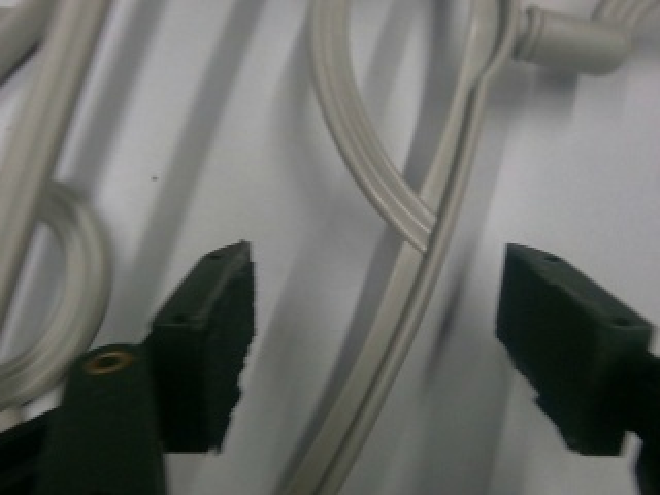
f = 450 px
How far does the spot at 141,293 lie from the point of view of this shot?
A) 19.6 cm B) 12.3 cm C) 7.7 cm
Answer:
B
what depth is the spot at 425,320 at
A) 11.3 cm B) 17.6 cm
Answer:
A
Could you work out the distance between the spot at 29,318 and the spot at 141,293?
A) 6.0 cm B) 3.2 cm C) 1.7 cm
Answer:
B
From the camera, how far is the spot at 386,316?
A) 11.4 cm B) 6.1 cm
Answer:
A
Is the spot at 240,135 more distant from the camera than 33 cm?
A) No B) Yes
Answer:
A
What is the depth value of the spot at 29,318?
A) 56.8 cm B) 26.6 cm C) 12.4 cm
Answer:
C
